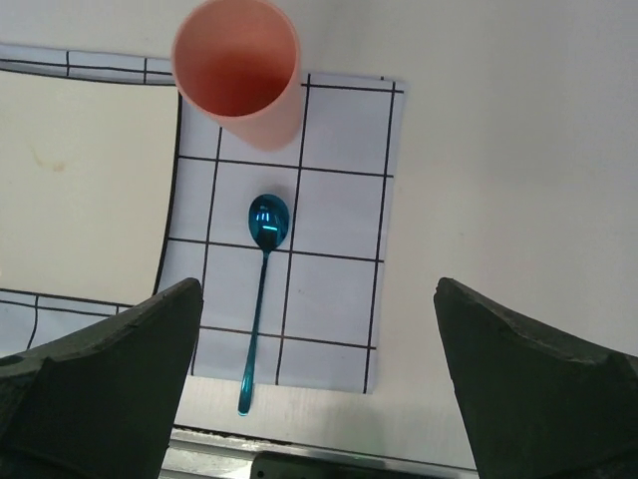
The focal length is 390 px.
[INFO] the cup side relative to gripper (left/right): Left.
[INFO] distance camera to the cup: 0.30 m.
